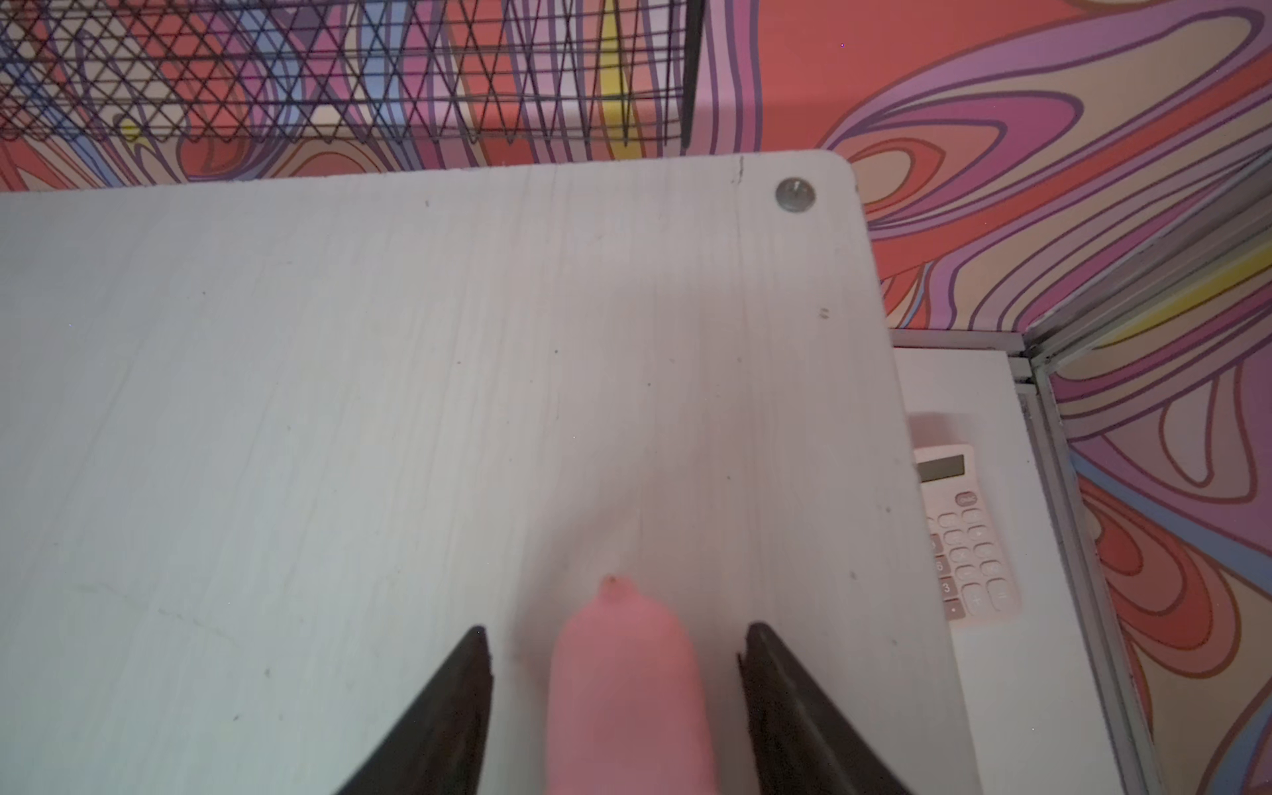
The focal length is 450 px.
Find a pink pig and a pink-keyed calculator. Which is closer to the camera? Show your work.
Pink pig: pixel (629, 733), depth ≈ 7.3 cm
Pink-keyed calculator: pixel (978, 578), depth ≈ 39.8 cm
Depths: 7.3 < 39.8
Closer: pink pig
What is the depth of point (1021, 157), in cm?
33.2
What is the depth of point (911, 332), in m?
0.51
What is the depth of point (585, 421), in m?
0.13
